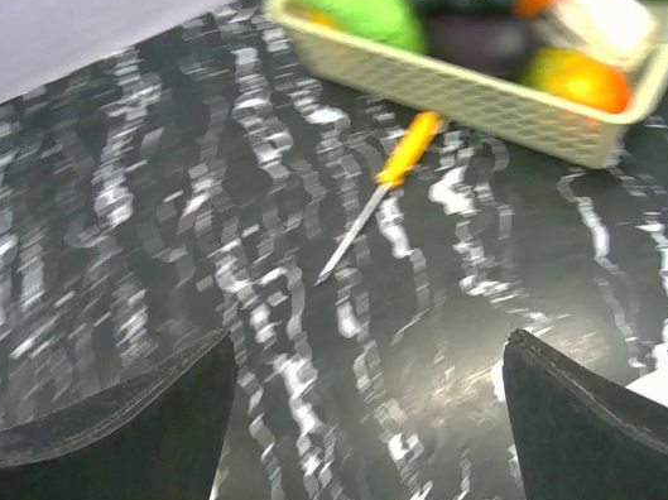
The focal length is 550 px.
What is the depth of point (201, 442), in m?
0.119
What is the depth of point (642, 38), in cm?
38.3
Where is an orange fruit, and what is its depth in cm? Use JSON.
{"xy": [576, 77], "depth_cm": 36.4}
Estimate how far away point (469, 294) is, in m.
0.412
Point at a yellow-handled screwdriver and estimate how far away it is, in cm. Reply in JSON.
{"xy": [408, 152], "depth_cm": 44.1}
